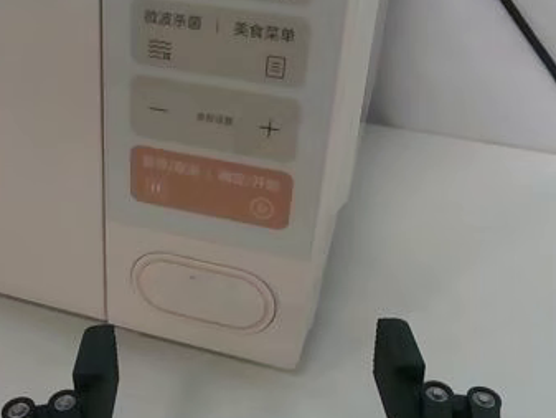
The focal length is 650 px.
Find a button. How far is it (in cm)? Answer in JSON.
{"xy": [177, 286], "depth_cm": 25.3}
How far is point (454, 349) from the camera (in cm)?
29.0
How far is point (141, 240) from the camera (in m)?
0.249
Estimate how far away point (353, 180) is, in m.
0.437
